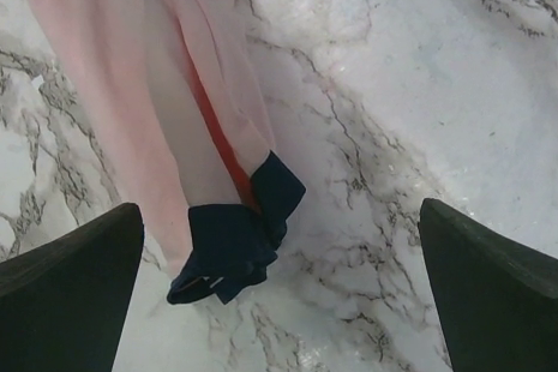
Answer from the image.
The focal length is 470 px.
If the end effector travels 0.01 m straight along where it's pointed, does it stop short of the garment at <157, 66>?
Yes.
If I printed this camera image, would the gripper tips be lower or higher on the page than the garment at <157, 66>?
Lower.
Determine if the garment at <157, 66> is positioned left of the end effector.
Yes.
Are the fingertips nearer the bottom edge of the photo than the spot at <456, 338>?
No.
